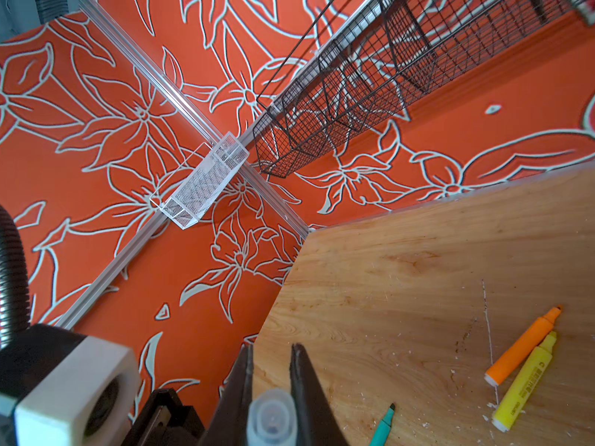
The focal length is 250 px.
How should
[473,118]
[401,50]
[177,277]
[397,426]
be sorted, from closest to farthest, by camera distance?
[397,426] → [401,50] → [473,118] → [177,277]

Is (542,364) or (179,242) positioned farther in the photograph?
(179,242)

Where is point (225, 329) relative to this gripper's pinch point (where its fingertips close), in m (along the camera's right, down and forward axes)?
(-0.208, 0.251, 0.643)

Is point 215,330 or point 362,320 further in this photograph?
point 215,330

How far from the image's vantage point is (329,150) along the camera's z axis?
2.166 feet

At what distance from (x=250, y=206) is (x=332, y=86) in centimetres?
46.3

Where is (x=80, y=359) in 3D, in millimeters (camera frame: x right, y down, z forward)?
(-82, 49, 88)

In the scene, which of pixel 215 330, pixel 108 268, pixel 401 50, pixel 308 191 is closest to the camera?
pixel 401 50

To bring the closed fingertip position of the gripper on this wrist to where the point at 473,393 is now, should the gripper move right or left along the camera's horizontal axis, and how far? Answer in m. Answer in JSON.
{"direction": "right", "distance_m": 0.230}

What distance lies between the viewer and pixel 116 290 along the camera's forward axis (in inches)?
22.84

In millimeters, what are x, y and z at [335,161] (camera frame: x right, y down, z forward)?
(98, -157, 691)

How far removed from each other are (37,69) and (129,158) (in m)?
0.276

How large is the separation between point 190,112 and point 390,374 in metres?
0.812

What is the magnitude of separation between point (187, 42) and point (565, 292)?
837mm

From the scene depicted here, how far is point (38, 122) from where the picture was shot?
53.0 centimetres

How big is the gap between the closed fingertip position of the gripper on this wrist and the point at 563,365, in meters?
0.384

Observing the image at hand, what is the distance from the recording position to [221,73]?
62.5 centimetres

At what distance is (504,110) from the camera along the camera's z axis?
1.485 feet

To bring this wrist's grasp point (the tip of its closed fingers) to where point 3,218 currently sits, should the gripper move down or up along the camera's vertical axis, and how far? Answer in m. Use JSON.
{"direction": "up", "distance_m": 0.050}

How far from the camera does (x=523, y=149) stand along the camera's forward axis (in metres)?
0.484

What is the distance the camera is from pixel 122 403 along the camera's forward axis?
0.099m

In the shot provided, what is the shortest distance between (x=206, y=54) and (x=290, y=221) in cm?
56.1

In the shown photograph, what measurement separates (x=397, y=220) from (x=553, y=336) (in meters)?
0.353

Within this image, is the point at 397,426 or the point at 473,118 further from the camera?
the point at 473,118

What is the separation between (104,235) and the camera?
0.581 meters

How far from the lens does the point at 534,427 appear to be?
296 millimetres

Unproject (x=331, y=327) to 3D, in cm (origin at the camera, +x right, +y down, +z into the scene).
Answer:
(7.1, 21.7, 57.1)
